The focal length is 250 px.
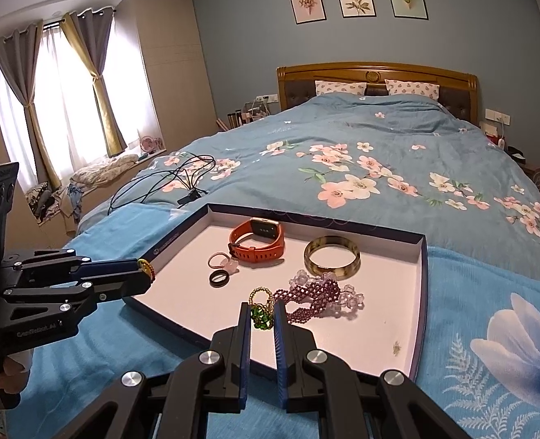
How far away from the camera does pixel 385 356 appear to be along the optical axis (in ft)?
0.52

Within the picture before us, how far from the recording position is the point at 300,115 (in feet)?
5.11

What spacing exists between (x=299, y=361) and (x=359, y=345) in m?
0.13

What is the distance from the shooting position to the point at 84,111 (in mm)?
1803

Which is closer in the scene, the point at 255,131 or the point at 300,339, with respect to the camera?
the point at 300,339

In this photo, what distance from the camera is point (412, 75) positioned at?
1.52 meters

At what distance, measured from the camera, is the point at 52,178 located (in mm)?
1595

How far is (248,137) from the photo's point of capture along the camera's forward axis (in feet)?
4.03

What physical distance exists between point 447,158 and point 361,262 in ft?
2.74

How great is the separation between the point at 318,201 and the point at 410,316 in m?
0.34

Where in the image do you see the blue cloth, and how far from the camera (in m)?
[462, 312], 0.171 m

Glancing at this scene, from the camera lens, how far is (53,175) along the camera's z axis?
160.2 centimetres

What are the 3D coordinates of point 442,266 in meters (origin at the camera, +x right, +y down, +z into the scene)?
(0.187, 0.045, 0.222)

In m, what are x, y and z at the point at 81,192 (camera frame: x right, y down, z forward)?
(-1.573, -0.275, 1.676)

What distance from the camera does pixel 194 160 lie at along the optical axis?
1.07 metres

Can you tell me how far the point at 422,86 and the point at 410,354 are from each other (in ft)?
6.52

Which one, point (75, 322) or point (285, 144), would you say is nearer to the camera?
point (75, 322)

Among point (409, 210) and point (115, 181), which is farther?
point (115, 181)
